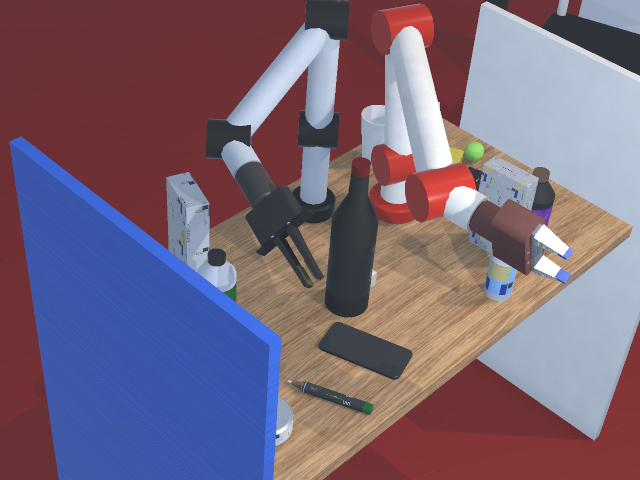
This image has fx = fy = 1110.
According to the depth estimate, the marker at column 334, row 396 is 1.73 metres from the camera.
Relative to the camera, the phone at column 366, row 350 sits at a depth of 1.83 metres.
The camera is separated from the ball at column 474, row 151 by 2.23 metres.
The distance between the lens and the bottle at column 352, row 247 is 1.79 metres.
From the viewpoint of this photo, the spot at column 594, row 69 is 2.23 metres away.
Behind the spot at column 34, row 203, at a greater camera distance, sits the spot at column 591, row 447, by 1.07 metres.
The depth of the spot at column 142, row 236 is 1.46 metres.
